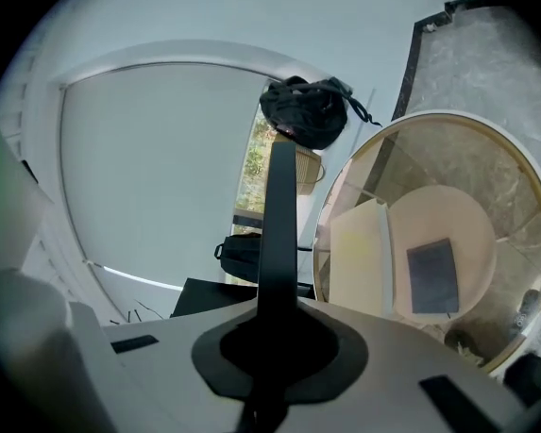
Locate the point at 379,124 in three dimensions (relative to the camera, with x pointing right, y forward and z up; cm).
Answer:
(51.9, 52.2, 46.8)

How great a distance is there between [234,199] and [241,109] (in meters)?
0.543

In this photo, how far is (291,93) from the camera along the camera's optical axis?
0.439m

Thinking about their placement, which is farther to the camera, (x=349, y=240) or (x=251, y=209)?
(x=251, y=209)

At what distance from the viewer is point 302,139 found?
61.9cm

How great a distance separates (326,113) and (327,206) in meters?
0.396

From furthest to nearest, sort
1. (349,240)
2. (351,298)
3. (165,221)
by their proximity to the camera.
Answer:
1. (165,221)
2. (349,240)
3. (351,298)

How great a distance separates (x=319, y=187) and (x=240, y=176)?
481mm

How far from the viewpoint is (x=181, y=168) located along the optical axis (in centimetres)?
81.4

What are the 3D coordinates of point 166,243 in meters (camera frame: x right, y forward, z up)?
(-0.844, 1.019, -0.209)

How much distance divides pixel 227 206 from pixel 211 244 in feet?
1.151

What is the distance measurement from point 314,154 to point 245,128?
1.374ft

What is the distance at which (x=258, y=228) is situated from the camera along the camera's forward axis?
42.04 inches

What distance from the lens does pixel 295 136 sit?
62.8cm

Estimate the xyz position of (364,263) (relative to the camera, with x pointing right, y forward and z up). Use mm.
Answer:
(185, 236, -92)

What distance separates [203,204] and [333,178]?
819mm

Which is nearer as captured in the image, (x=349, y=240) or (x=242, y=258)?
(x=349, y=240)

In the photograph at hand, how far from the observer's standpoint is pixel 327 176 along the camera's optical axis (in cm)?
68.8

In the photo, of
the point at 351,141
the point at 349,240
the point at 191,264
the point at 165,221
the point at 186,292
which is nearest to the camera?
the point at 349,240

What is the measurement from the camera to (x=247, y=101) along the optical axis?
0.695m

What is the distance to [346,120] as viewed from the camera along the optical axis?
55.1 cm

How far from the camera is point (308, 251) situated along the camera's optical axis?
88.5 centimetres
